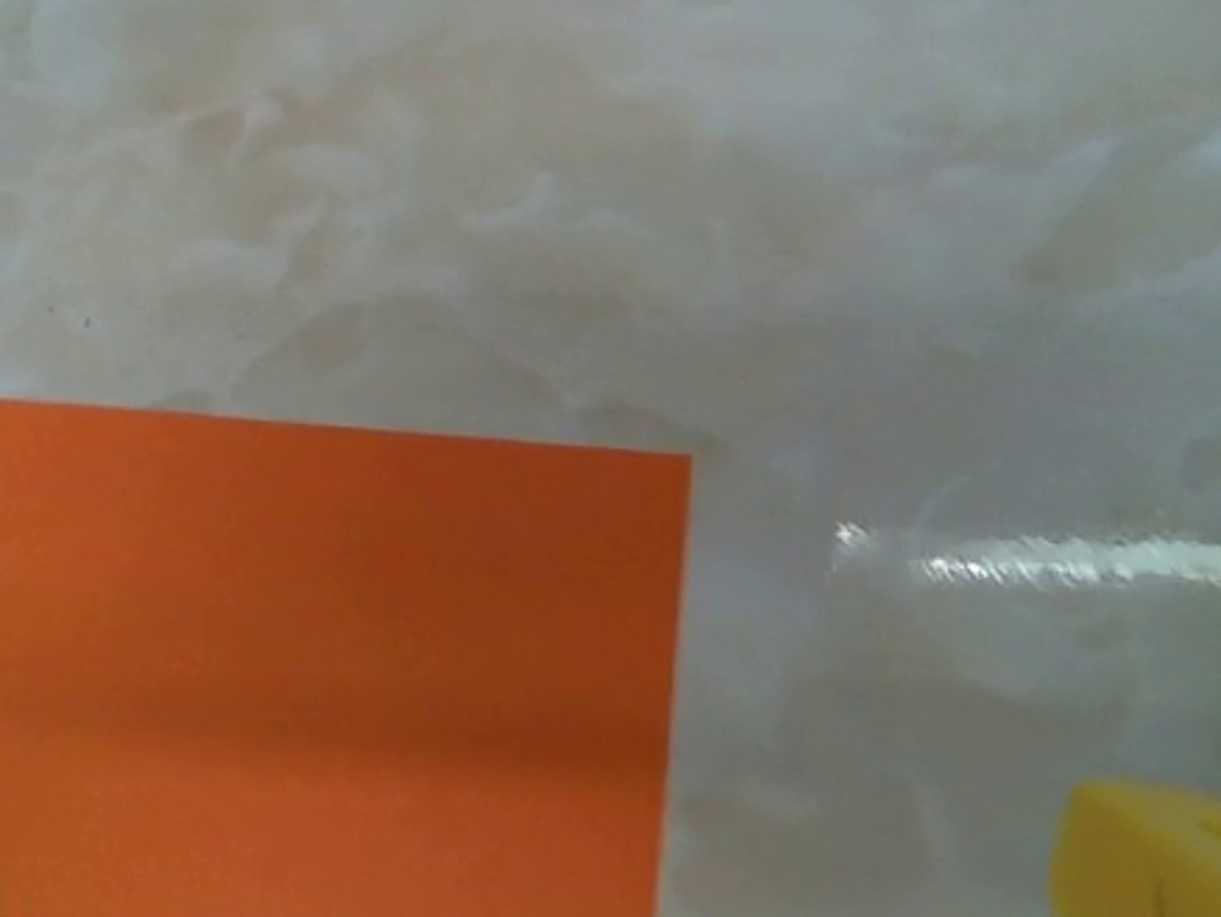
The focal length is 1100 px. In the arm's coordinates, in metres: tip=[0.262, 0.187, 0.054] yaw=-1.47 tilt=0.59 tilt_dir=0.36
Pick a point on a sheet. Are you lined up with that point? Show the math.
Sheet: at (319, 687)
Where the gripper would land: (579, 740)
Error right in the image ≈ -0.034 m
Error up in the image ≈ 0.005 m
Image right, in the arm's axes = (cos(yaw), sin(yaw)) = (cos(-1.47), sin(-1.47)) = (0.101, -0.995)
Image up, in the arm's axes = (-sin(yaw), cos(yaw)) = (0.995, 0.101)
Move = error right × image right + error up × image up = -0.034 × (0.101, -0.995) + 0.005 × (0.995, 0.101) = (0.002, 0.034) m
New position = tip + move = (0.262, 0.187) + (0.002, 0.034) = (0.264, 0.221) m
Distance to move = √(0.002² + 0.034²) = 0.034 m
Lined up (within 0.02 m)? 0.034 ≥ 0.02, so no
